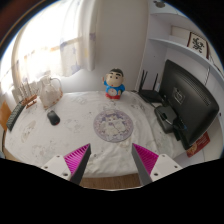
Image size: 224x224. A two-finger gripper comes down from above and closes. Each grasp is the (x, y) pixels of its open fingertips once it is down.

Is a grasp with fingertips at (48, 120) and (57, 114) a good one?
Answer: Yes

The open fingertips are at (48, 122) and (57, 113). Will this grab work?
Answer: Yes

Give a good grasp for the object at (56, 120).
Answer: [[48, 121], [57, 113]]

